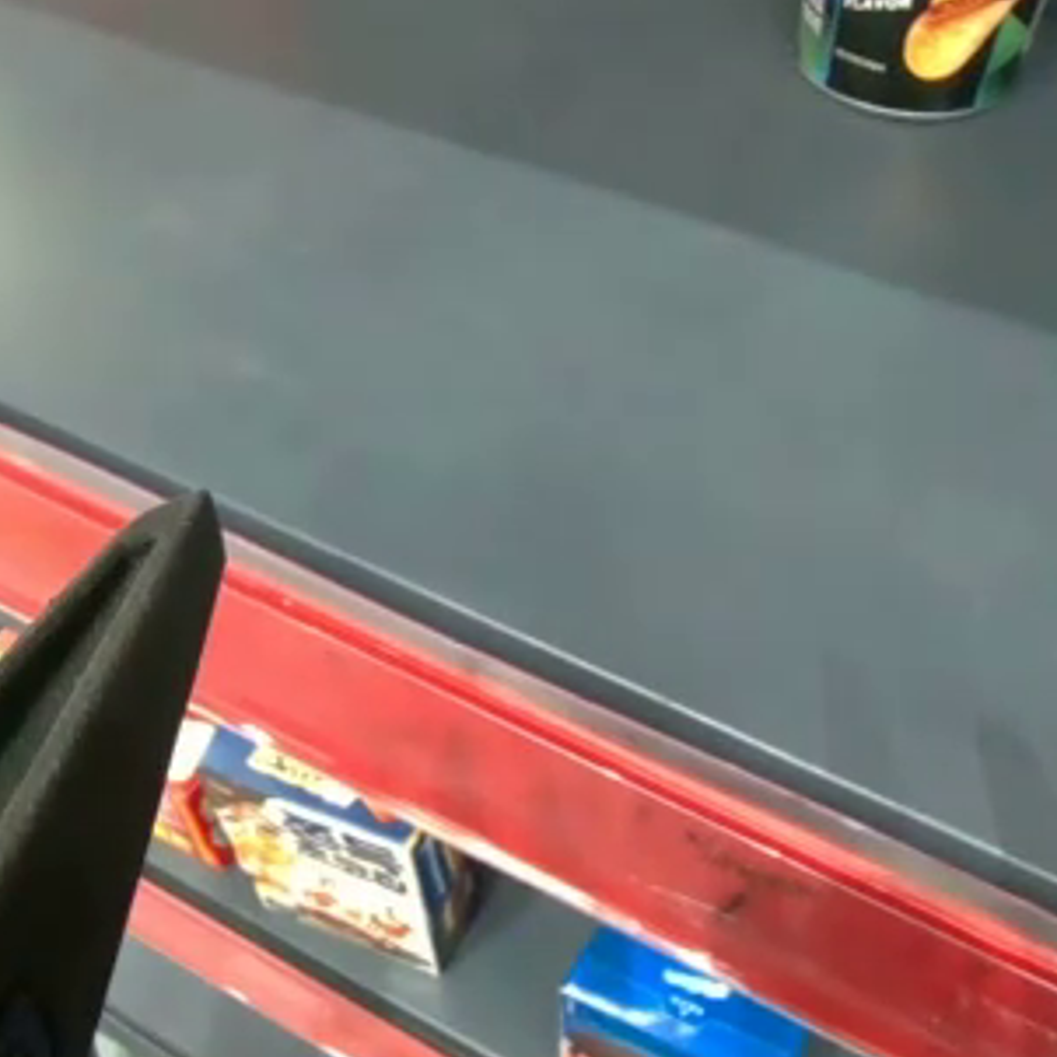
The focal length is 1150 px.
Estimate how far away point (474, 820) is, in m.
0.24
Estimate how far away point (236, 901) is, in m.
0.58
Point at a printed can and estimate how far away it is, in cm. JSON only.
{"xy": [922, 8], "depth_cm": 32.5}
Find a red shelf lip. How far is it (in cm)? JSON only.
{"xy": [1048, 1027], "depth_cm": 20.4}
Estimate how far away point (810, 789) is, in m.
0.22
